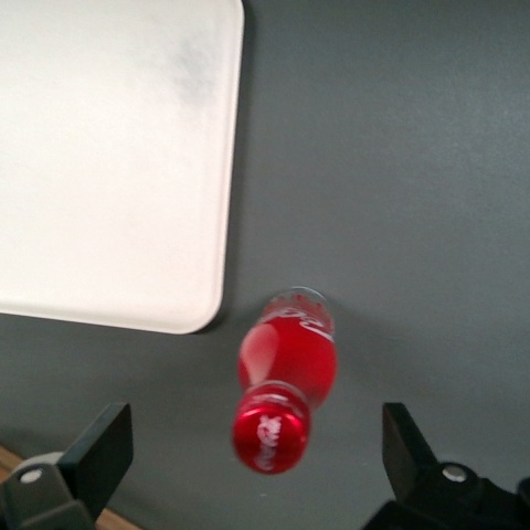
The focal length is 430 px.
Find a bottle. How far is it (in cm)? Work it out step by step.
Position in the image: (287, 364)
Opposite edges: (239, 376), (331, 384)
Span in the image = sqrt((331 - 239)**2 + (384 - 376)**2) = 92 px
Actual span ~ 4.5 cm
Depth = focal length * actual span / span in the image = 430 * 4.5 / 92 = 21.0 cm
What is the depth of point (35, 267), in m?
0.335
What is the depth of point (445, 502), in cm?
8.5
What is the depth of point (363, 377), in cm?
32.4
